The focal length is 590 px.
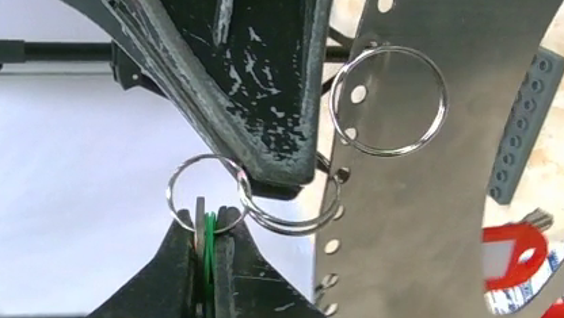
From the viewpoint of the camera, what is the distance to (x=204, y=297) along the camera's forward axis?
96 mm

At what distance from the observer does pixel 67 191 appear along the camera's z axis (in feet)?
2.742

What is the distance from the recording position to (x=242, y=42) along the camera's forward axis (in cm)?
13.2

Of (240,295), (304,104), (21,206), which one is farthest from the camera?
(21,206)

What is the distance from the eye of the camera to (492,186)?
0.515 m

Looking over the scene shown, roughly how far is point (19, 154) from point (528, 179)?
68.5 centimetres

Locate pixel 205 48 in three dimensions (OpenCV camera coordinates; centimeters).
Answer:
(-1.7, -2.5, 12.9)

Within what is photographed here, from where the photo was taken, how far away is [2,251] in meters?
0.762

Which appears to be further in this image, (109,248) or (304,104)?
(109,248)

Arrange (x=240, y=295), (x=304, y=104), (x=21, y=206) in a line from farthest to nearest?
(x=21, y=206)
(x=304, y=104)
(x=240, y=295)

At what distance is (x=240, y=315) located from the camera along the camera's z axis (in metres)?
0.083

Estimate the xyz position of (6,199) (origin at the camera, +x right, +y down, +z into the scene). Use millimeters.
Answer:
(-396, 59, 800)

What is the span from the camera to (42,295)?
0.748 meters

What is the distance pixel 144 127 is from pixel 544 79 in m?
0.636

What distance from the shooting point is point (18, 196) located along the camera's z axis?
0.807m

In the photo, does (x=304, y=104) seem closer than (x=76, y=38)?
Yes

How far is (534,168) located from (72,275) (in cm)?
58.4

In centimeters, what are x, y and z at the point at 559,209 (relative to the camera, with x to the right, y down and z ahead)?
(20.4, 3.7, 46.2)

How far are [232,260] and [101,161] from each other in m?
0.819

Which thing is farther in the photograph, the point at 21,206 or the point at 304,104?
the point at 21,206

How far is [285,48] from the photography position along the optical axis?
5.27 inches

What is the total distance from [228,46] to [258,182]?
3.1 cm
